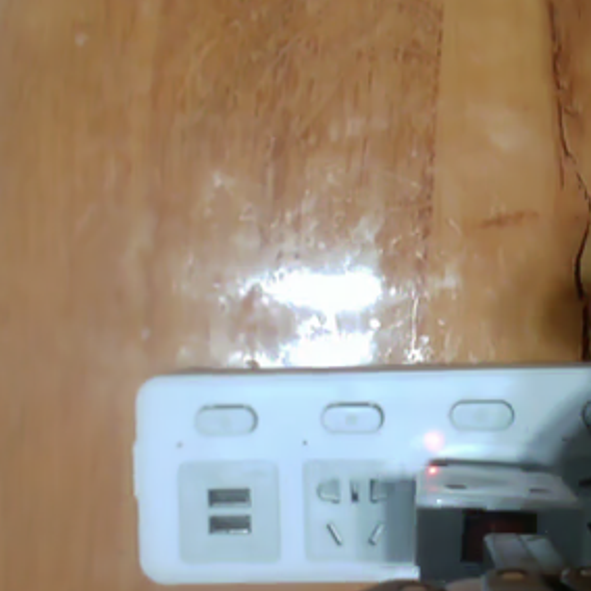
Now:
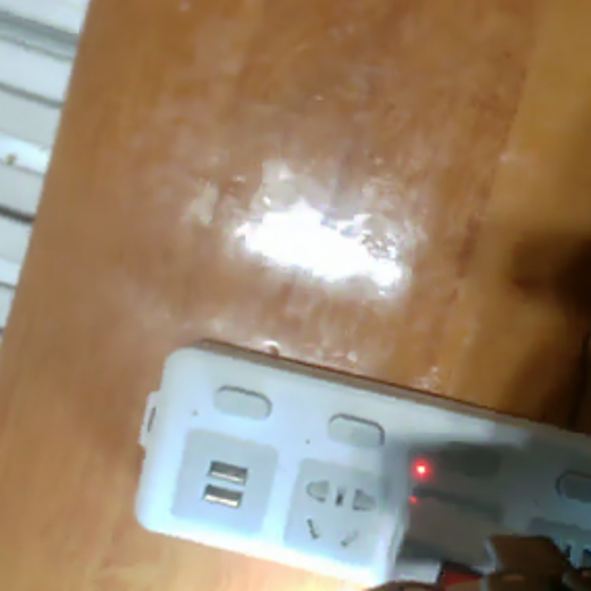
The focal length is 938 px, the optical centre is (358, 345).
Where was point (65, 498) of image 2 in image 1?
[75, 579]
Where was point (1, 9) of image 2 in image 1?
out of view
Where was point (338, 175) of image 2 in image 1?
[273, 166]
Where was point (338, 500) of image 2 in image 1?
[353, 497]
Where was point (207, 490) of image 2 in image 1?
[212, 523]
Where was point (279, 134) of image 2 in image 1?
[205, 141]
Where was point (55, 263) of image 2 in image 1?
[9, 333]
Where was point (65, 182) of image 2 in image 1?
[0, 246]
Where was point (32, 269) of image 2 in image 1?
out of view
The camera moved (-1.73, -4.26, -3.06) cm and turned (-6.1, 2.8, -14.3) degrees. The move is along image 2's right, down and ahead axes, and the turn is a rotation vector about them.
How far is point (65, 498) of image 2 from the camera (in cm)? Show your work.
Match in image 1: (75, 579)
Lens distortion: small
With the camera's turn undone = (75, 579) rotated by (6.1, -2.8, 14.3) degrees = (-7, 397)
Parallax in y = 397 − 498 = -101 px
Pixels from centre = 397 − 345 = 52 px
Depth = (focal length × move down − pixels from centre × move ahead) / parallax = (938 × (-4.26) − 52 × (-3.06)) / (-101) = (-3995.88 − (-159.12)) / (-101) = -3836.76 / (-101) = 38.0 cm
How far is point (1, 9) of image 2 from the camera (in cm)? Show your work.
Match in image 1: out of view, so can't triangulate
Depth ≈ 36.4 cm
